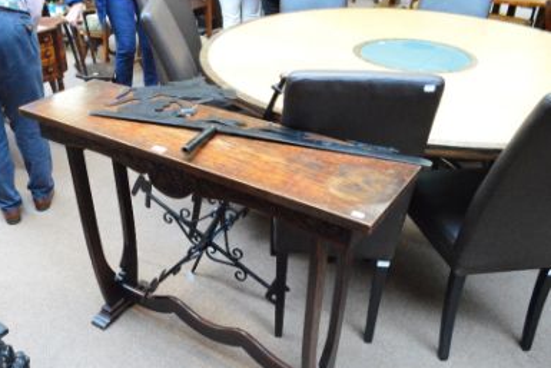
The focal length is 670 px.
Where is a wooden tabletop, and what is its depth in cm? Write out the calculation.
Pixel: (236, 159)
Endpoints: (22, 108), (394, 199)
Span in the image = √((394 − 22)² + (199 − 108)²) = 383 px
Actual span ≈ 94.2 cm
Distance = focal length × actual span / span in the image = 670 × 94.2 / 383 = 164.8 cm
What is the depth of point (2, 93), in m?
2.799
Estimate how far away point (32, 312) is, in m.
2.529
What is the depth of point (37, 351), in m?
2.357
